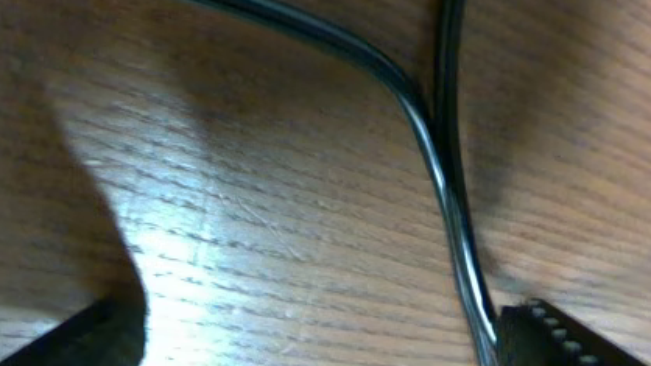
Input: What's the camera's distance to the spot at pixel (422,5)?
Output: 8.5 cm
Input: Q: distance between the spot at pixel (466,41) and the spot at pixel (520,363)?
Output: 6.0 cm
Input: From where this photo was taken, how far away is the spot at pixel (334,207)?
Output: 10.0 cm
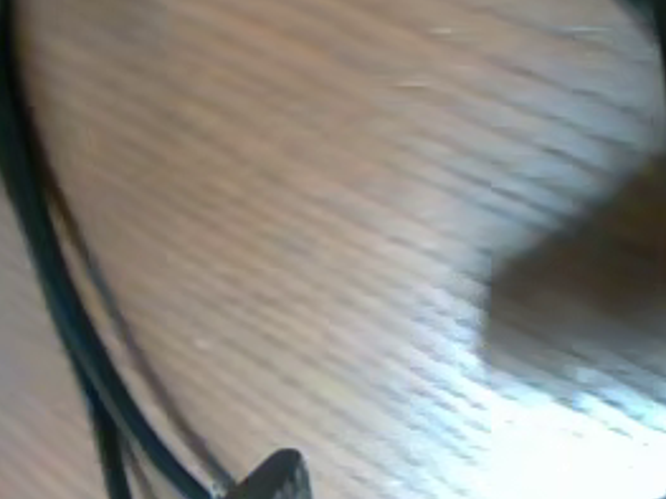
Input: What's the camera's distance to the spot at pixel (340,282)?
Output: 12.5 cm
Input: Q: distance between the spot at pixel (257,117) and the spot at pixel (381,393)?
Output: 4.6 cm
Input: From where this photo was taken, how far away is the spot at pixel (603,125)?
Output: 9.3 cm
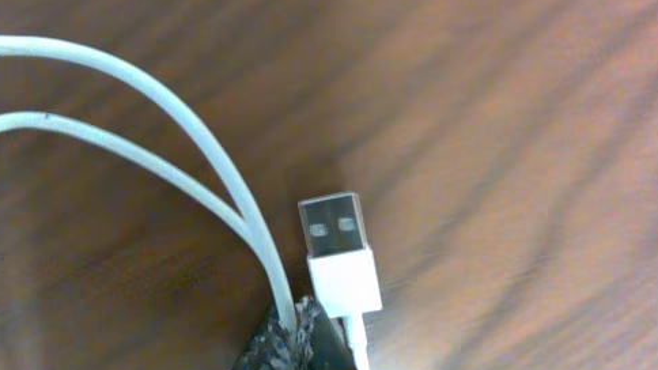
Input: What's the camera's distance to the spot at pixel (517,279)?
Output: 11.6 cm
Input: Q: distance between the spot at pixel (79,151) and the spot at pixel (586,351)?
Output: 13.4 cm
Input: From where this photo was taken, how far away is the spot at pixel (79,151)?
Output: 8.5 cm
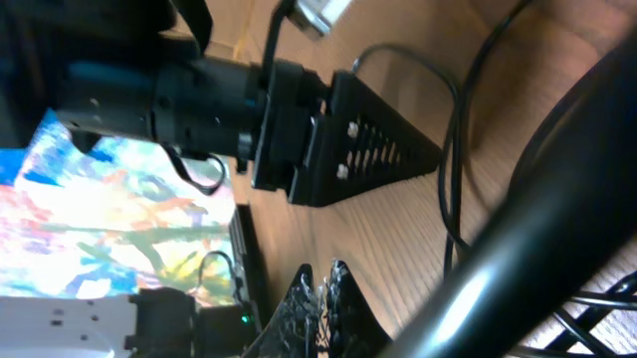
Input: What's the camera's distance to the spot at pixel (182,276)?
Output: 124.4 cm
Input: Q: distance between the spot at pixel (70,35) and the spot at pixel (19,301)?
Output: 27.9 cm
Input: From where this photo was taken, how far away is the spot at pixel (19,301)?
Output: 29.0 cm
